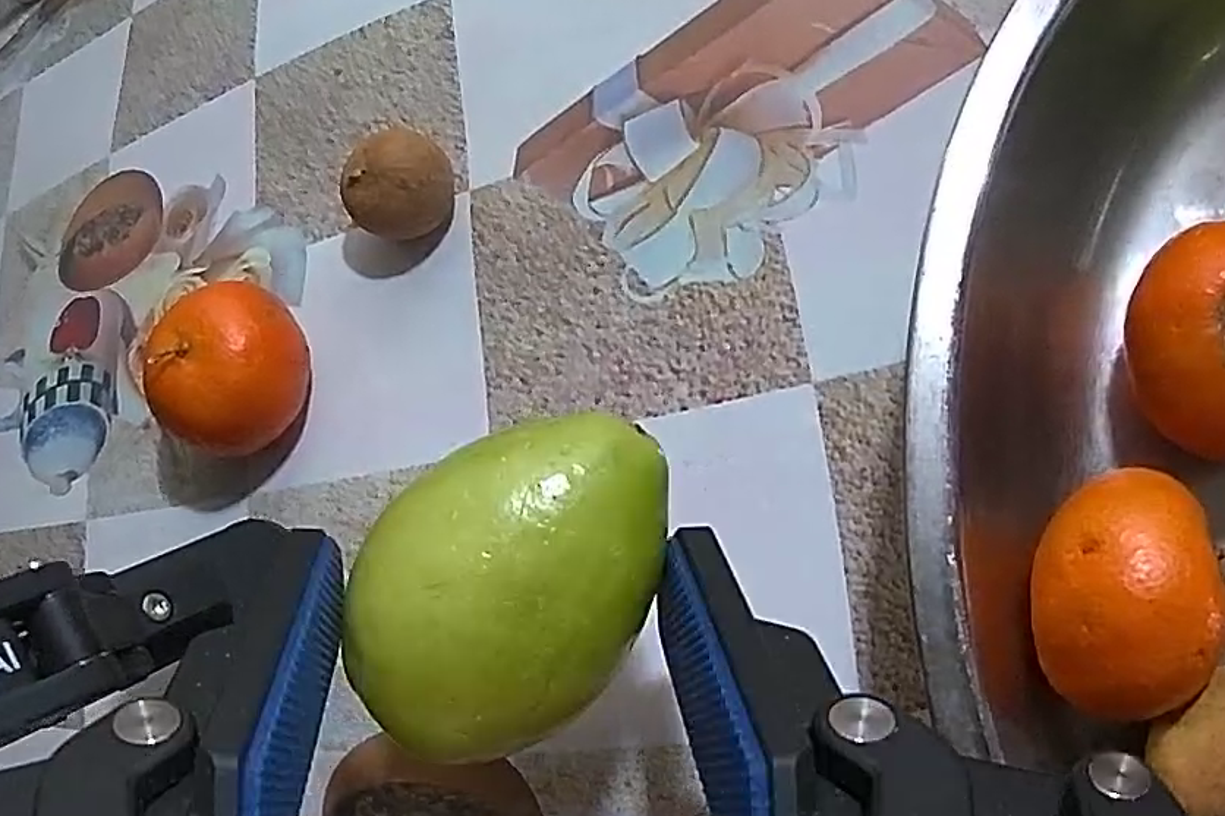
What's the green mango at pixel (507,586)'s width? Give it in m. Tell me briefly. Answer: The green mango at pixel (507,586) is roughly 0.050 m across.
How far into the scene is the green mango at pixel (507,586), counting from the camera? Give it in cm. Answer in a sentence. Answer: Along the camera's viewing axis, the green mango at pixel (507,586) is 10.5 cm out.
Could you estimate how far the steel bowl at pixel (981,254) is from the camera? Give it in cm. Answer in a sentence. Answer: The depth of the steel bowl at pixel (981,254) is 11.9 cm.
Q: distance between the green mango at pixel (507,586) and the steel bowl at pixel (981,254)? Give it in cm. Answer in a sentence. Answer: A straight line from the green mango at pixel (507,586) to the steel bowl at pixel (981,254) would be 8.3 cm long.
